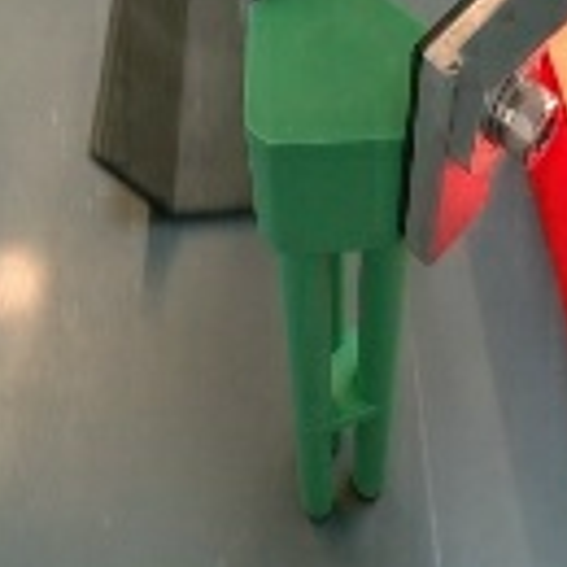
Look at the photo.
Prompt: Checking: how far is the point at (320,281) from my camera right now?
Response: It's 16.9 centimetres away.

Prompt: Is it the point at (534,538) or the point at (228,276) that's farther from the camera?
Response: The point at (228,276) is further.

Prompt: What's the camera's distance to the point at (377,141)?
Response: I'd say 13.3 centimetres.

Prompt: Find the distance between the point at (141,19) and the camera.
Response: Approximately 33.1 centimetres.

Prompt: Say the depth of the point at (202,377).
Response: The camera is 27.5 centimetres from the point at (202,377).

